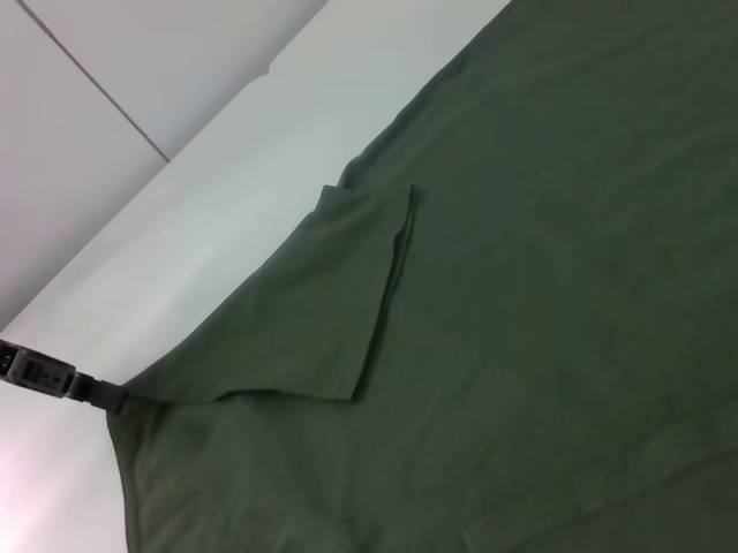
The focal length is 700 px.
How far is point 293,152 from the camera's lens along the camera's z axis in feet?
2.20

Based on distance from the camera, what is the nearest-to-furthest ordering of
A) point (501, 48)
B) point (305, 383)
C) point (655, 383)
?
point (655, 383) < point (305, 383) < point (501, 48)

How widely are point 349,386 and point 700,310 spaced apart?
0.20m

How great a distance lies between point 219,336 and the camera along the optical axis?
1.715ft

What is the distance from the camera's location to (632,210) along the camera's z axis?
1.307 feet

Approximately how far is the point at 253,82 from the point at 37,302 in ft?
1.15

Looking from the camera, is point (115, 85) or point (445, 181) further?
point (115, 85)

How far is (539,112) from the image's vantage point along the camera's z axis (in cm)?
50.4

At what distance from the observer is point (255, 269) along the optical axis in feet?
1.89

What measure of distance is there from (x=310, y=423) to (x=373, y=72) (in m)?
0.40

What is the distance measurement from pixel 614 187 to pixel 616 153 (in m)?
0.03

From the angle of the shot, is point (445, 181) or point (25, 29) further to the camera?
point (25, 29)

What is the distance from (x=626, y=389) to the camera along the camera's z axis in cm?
32.9

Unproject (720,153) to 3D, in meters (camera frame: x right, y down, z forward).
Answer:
(0.191, -0.069, 0.392)

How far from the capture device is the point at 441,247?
46.5cm

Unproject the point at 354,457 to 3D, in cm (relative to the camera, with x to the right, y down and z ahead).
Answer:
(-1.2, 10.0, 39.0)

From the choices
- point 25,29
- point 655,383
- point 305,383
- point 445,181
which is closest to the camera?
point 655,383

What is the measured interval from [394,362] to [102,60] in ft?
1.82

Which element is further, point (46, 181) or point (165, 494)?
point (46, 181)

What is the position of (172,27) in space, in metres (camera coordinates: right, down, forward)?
(-0.232, -0.287, 0.805)

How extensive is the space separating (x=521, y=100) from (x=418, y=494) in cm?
30.9

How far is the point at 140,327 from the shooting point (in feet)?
2.01

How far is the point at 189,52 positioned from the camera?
0.83 m
